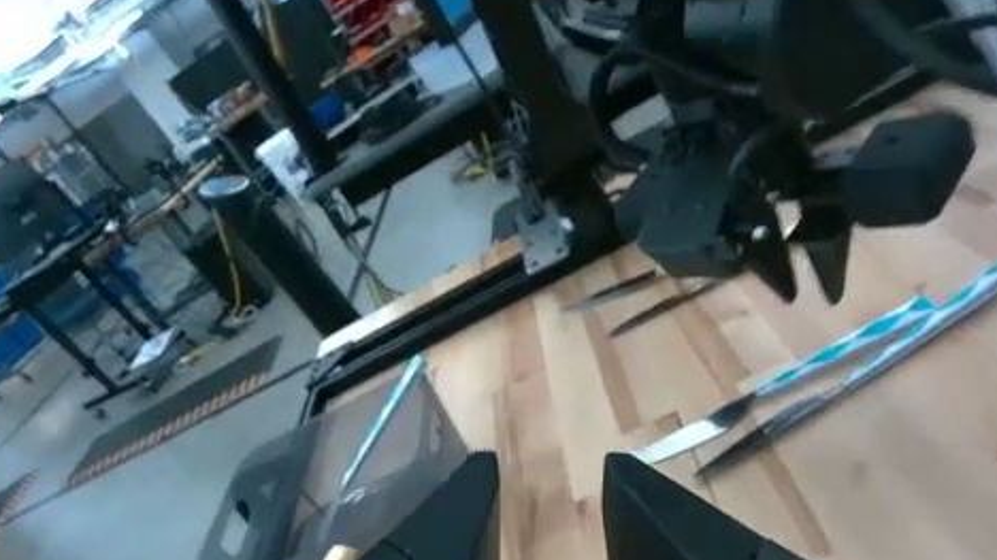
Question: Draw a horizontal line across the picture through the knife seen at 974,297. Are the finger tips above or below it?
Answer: below

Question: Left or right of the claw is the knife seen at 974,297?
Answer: right

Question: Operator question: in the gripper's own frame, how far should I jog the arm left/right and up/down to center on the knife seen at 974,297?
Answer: right: 0.286 meters / down: 0.051 meters

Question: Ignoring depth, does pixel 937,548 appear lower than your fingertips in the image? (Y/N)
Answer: Y

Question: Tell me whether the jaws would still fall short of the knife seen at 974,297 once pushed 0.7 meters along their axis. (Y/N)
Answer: N

